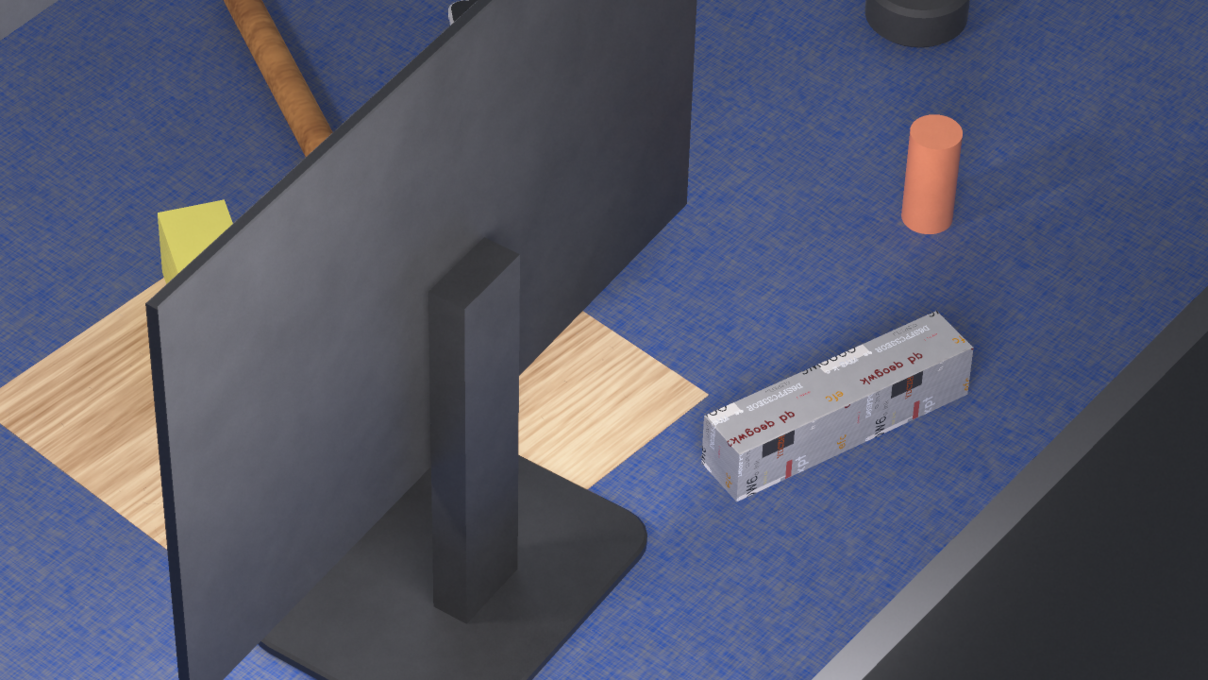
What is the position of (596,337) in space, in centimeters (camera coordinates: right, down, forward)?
(-0.5, -0.2, 253.9)

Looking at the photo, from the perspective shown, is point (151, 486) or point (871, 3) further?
point (871, 3)

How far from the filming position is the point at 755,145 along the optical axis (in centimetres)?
267.9

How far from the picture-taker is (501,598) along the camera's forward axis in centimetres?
236.1

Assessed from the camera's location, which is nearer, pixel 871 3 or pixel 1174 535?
pixel 1174 535

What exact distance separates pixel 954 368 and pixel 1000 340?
77 mm

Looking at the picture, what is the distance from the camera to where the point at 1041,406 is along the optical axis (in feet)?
8.213

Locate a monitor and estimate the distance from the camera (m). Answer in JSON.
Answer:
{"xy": [416, 356], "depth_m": 2.190}

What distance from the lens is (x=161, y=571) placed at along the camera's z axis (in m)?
2.385

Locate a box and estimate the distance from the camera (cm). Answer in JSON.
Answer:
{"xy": [835, 405], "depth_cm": 243.7}

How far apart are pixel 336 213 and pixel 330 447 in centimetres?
16.9

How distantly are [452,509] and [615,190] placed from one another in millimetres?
222

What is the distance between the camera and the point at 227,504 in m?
2.066

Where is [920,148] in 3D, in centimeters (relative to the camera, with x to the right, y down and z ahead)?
(21.3, -12.8, 256.8)

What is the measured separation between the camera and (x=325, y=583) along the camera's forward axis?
7.765ft

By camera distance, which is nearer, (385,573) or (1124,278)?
(385,573)

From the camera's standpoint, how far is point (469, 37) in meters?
2.080

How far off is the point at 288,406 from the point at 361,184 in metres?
0.131

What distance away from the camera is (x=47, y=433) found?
2466mm
